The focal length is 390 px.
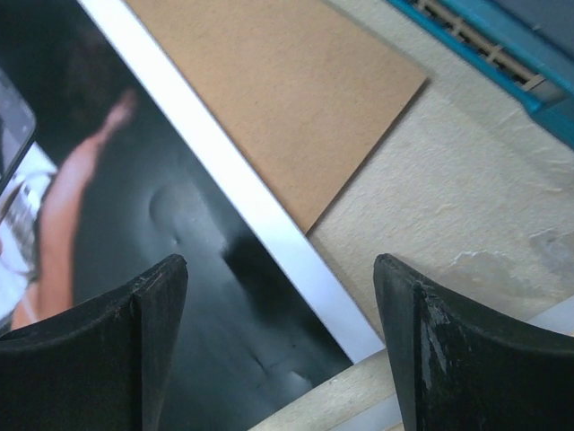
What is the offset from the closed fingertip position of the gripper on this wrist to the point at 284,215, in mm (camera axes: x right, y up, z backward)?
(2, 18, -10)

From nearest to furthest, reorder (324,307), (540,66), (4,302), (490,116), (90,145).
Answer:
(540,66), (490,116), (324,307), (90,145), (4,302)

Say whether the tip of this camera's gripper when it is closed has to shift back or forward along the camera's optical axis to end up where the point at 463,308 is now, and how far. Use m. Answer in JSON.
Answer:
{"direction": "back", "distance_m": 0.058}

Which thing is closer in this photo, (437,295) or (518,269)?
(437,295)

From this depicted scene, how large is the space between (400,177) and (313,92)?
4.6cm

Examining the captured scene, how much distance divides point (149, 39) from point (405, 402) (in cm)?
17.2

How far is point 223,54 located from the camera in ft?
0.527

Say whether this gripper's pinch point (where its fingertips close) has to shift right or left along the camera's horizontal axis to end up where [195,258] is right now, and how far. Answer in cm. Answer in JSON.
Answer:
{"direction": "left", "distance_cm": 3.8}

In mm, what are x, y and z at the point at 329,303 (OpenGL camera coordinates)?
(17, -36, -158)

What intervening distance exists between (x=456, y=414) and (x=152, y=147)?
15.3 centimetres

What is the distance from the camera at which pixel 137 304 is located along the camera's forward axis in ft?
0.321

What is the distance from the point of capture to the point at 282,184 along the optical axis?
0.521ft

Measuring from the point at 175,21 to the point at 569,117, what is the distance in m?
0.149

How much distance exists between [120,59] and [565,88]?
0.169 m

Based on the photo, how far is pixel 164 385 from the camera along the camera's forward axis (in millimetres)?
119

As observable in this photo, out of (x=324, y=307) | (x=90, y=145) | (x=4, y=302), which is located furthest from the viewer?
(x=4, y=302)

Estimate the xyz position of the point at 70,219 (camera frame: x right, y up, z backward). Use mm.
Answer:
(-109, -2, -193)

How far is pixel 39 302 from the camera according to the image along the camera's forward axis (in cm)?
20.6

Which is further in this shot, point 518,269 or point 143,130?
point 143,130

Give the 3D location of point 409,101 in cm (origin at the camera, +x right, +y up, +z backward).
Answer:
(4.5, 4.2, -14.3)

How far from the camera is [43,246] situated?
0.201 m

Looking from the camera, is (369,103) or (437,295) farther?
(369,103)

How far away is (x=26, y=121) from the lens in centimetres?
19.5

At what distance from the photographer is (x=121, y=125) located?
178 millimetres

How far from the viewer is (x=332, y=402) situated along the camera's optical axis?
0.535 feet

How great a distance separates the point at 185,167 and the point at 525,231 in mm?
135

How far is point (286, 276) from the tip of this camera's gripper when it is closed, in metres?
0.015
